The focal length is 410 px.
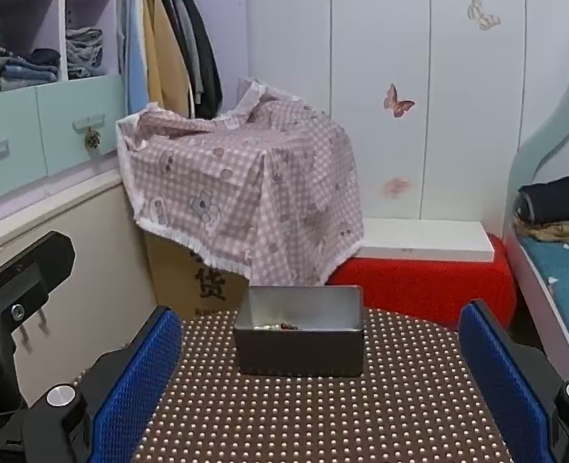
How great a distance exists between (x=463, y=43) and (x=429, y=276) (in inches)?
36.26

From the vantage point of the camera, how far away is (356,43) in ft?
4.911

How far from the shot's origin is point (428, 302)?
1.445 metres

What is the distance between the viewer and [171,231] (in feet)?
3.658

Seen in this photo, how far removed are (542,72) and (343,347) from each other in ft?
4.979

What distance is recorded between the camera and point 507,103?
1413mm

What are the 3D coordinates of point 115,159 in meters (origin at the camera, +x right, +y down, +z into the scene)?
(-0.540, -0.220, 1.213)

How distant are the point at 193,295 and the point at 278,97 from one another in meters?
0.840

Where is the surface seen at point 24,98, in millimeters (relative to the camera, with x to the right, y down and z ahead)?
(-654, -315, 827)

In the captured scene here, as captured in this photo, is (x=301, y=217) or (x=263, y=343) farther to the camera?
(x=301, y=217)

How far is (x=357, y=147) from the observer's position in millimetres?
1663

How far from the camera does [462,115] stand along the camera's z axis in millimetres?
1491

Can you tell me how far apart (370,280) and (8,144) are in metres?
1.241

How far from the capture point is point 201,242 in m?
1.076

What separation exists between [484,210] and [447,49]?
699 millimetres

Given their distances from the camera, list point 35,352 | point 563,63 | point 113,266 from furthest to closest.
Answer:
point 563,63, point 113,266, point 35,352

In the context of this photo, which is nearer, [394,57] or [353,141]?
[394,57]

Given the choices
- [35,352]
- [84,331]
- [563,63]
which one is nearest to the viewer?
[35,352]

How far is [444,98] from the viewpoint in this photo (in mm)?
1486

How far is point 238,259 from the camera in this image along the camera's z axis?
1033 millimetres

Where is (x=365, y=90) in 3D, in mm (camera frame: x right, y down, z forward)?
(322, -570, 1563)

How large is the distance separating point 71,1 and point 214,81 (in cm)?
67.0

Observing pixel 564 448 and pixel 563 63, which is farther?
pixel 563 63
